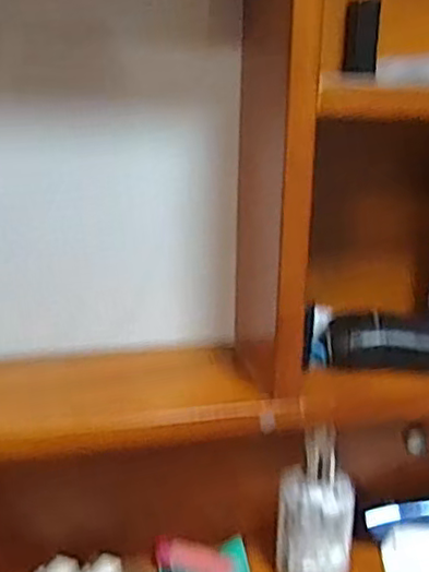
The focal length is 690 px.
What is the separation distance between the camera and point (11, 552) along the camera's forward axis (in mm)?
547

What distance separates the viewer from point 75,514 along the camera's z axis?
56.7 cm

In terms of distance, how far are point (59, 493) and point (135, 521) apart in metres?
0.065

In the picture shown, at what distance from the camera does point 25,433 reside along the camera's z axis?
50.4cm

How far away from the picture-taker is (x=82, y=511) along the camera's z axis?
0.569 meters

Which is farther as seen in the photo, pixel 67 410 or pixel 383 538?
pixel 383 538

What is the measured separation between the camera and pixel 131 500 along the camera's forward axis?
578mm

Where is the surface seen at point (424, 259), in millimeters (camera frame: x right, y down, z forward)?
(171, -22, 558)

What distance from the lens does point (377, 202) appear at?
0.582 metres

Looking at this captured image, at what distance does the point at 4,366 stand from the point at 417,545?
0.355 meters

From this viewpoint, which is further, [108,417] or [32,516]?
[32,516]

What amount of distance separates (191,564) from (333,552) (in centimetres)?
10.7

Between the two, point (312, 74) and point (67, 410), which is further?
point (67, 410)

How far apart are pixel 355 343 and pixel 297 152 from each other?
0.158 m

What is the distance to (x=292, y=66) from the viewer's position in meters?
0.379

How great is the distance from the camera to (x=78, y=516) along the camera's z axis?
56.7 centimetres

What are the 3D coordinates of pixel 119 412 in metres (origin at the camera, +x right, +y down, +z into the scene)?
(-0.066, 0.088, 0.497)

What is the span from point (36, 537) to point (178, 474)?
11.8cm

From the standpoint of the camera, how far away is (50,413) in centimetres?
49.8

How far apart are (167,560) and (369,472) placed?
0.180m

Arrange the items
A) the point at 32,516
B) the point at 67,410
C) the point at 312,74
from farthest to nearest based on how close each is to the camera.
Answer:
the point at 32,516 > the point at 67,410 > the point at 312,74

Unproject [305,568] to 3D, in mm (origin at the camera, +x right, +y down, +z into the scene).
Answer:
(67, 206, 519)

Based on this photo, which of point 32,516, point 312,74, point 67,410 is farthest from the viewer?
point 32,516
